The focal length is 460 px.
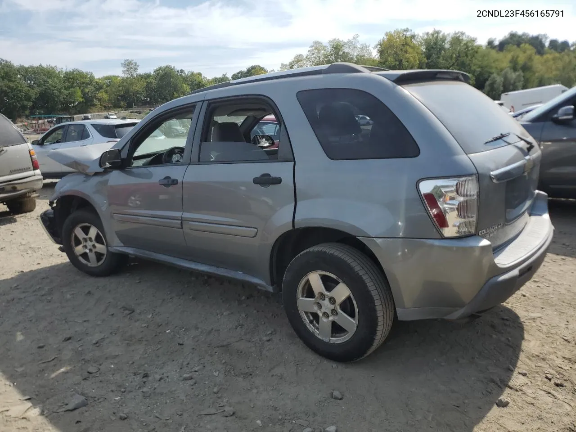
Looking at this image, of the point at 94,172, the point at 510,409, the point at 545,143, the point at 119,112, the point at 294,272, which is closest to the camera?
the point at 510,409

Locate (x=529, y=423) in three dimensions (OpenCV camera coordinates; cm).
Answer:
(125, 108, 238)

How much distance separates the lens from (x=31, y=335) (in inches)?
143

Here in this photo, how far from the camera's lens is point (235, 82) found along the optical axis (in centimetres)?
372

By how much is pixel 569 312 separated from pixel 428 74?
6.91 feet

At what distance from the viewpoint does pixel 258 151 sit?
11.0 ft

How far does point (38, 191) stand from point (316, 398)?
33.9ft

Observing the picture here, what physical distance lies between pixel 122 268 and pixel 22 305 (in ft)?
3.18

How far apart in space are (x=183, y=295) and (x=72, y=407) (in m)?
1.61

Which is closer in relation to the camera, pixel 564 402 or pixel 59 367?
pixel 564 402

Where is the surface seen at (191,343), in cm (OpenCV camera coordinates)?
(-71, 94, 339)

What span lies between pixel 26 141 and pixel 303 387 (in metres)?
7.21

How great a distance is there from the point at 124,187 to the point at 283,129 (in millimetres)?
1855

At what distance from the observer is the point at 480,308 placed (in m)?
2.53

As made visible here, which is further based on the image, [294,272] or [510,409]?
[294,272]

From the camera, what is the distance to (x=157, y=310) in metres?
3.98

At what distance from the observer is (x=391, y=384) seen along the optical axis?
108 inches

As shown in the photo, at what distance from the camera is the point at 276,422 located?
2508 mm

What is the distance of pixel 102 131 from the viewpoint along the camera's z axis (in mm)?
10539

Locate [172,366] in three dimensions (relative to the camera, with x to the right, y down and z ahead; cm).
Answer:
(-78, 102, 310)

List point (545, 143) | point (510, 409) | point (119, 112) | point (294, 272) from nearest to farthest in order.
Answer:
point (510, 409) → point (294, 272) → point (545, 143) → point (119, 112)

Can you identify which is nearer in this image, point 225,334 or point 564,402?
point 564,402

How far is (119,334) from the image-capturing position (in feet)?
11.8
